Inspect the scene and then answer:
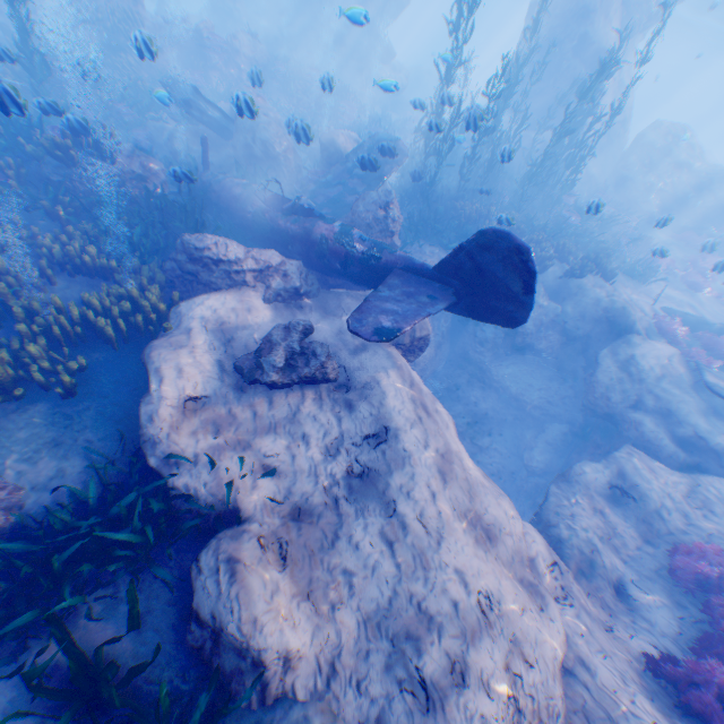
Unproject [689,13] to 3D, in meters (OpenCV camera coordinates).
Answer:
(29.26, -31.18, 32.34)

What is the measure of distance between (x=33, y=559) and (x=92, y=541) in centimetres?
80

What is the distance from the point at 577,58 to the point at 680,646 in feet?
84.3

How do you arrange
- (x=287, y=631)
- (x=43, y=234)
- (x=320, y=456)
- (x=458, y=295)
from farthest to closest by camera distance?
(x=43, y=234)
(x=458, y=295)
(x=320, y=456)
(x=287, y=631)

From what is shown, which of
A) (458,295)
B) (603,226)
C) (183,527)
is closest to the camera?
(183,527)

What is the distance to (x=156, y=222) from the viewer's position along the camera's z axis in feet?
31.2

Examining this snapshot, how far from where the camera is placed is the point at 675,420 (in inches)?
425

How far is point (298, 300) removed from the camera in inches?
340

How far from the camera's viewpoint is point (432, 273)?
24.3 feet

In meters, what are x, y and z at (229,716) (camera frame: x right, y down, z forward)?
(-1.29, 3.44, 3.51)

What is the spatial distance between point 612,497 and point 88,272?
1311 centimetres

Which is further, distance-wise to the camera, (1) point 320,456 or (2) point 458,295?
(2) point 458,295

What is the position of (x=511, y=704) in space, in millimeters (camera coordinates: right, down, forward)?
(1700, 3881, 4105)

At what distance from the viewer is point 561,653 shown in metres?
4.75

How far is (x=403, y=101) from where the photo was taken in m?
31.6

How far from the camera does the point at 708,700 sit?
473 cm

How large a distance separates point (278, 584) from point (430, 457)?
2.80 m

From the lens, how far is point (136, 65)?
57.0 feet

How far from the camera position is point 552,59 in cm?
2095

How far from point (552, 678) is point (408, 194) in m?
16.0

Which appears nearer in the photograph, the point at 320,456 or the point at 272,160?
the point at 320,456

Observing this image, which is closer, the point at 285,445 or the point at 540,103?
the point at 285,445

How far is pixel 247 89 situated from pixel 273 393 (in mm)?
15914
